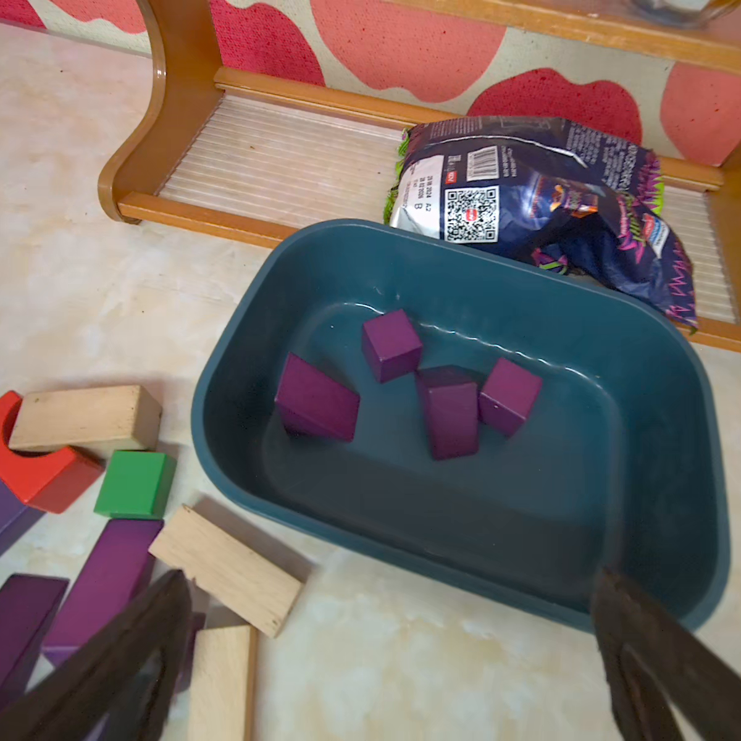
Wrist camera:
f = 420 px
(1) How far left or right should I steer the arm to line up with the purple cube at (316, 402)?
A: right: 42 millimetres
B: left: 42 millimetres
Solution: B
(2) Along the gripper's pointing direction, how far is the fingertip plane from the purple cube at (316, 402)?
A: 240 millimetres
B: 139 millimetres
Solution: B
(3) lateral offset of the teal storage bin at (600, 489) from the gripper fingers?
A: left: 126 millimetres
B: right: 126 millimetres
Solution: B
